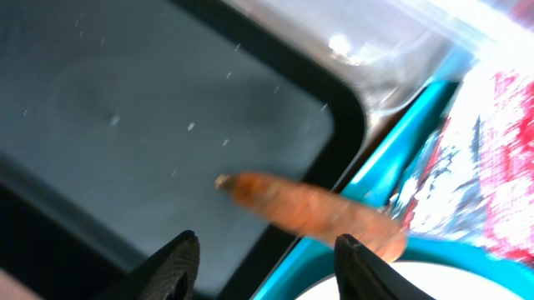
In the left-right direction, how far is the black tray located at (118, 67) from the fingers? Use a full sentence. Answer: The left/right gap between the gripper fingers and the black tray measures 9.9 centimeters left.
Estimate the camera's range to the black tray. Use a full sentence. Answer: From the look of it, the black tray is 17.8 centimeters from the camera.
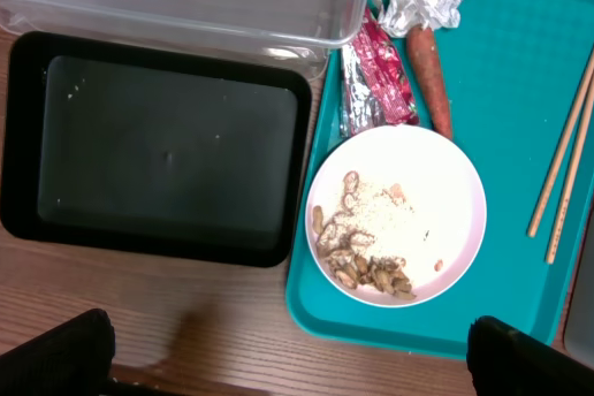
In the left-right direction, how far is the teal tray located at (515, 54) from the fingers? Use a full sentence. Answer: The left/right gap between the gripper fingers and the teal tray measures 23.4 centimeters right.
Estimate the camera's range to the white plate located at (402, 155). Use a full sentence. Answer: From the look of it, the white plate is 38.3 centimeters from the camera.
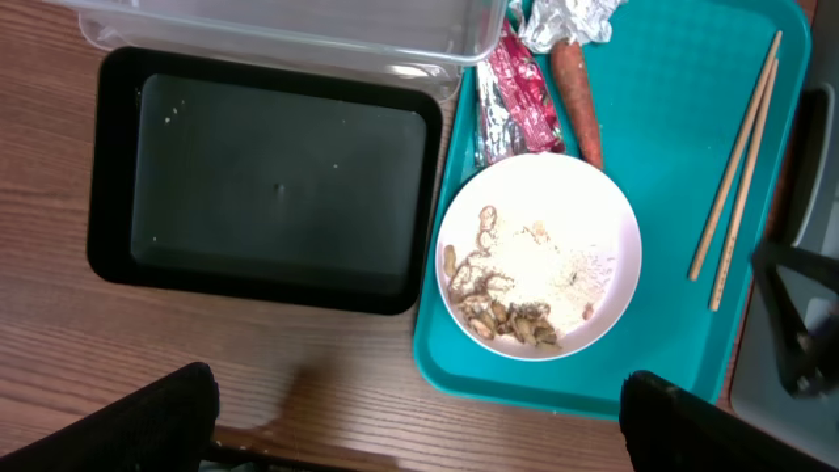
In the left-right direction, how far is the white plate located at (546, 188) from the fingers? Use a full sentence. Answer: The left/right gap between the gripper fingers and the white plate measures 11.3 centimeters right.
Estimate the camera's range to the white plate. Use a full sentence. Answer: From the look of it, the white plate is 38.3 centimeters from the camera.
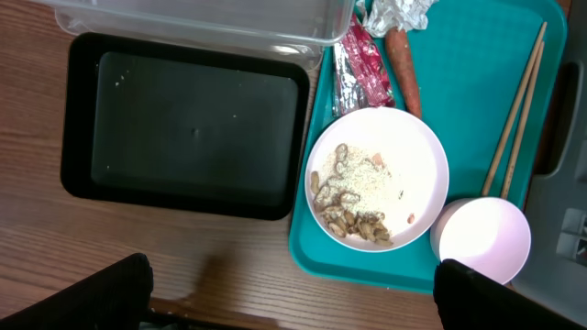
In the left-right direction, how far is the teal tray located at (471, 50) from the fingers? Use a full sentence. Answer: The left/right gap between the gripper fingers and the teal tray measures 23.4 centimeters right.
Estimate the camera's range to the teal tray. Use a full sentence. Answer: From the look of it, the teal tray is 38.9 centimeters from the camera.
